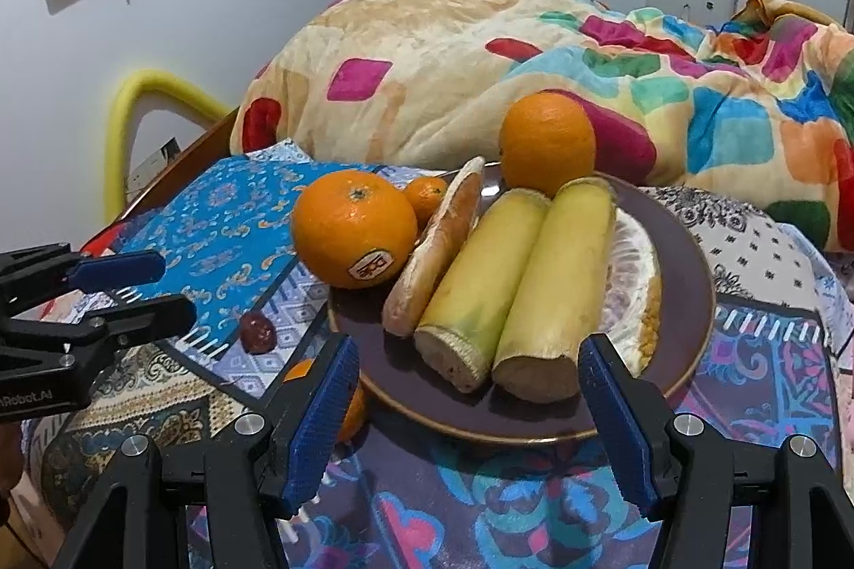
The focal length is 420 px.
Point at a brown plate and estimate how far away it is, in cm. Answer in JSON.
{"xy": [393, 370], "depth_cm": 17.0}
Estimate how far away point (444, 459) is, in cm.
15.2
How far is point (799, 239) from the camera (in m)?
0.324
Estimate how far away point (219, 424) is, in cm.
16.4
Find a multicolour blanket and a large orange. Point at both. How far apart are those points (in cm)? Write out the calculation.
Multicolour blanket: at (784, 113), depth ≈ 42.1 cm
Large orange: at (351, 223), depth ≈ 17.9 cm
Gap in the image plane ≈ 50.1 cm
Depth gap = 42.1 - 17.9 = 24.2 cm
Straight-line distance = √(gap in the image plane² + depth gap²) = √(50.1² + 24.2²) = 55.6 cm
